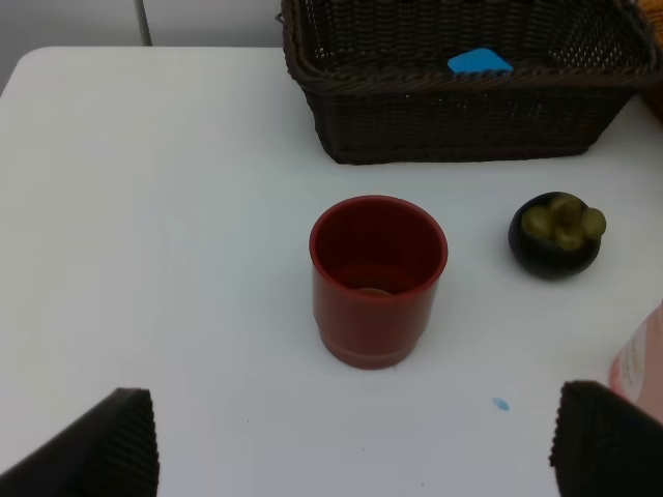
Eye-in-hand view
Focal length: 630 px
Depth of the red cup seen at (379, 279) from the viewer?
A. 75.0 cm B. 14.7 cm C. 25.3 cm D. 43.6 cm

D

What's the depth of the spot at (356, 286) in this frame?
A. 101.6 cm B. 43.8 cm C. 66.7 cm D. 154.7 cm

B

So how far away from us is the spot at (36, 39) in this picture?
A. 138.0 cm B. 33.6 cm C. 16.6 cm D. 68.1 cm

D

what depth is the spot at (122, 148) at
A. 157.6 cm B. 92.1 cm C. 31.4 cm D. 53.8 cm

D

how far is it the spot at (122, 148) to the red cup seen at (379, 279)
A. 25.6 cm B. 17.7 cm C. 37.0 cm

A

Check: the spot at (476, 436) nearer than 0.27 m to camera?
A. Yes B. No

B

